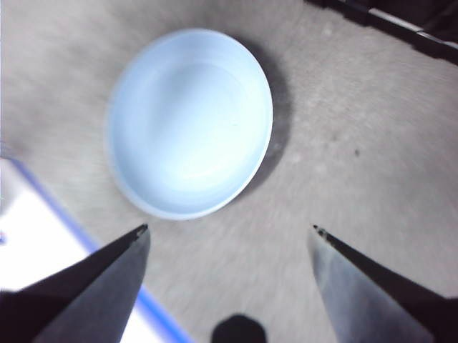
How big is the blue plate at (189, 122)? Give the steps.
Actual size ≈ 20.1 cm
Edge pixels: (189, 29), (189, 219)
Size in pixels = 219 - 29 = 190 px
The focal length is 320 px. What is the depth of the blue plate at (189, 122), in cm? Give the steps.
Distance from the camera = focal length · actual size / size in pixels = 320 · 20.1 / 190 = 33.9 cm
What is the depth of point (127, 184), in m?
0.364
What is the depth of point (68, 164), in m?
0.427
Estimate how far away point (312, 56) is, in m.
0.319
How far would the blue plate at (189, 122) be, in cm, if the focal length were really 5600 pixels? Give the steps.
Distance from the camera = focal length · actual size / size in pixels = 5600 · 20.1 / 190 = 592.4 cm
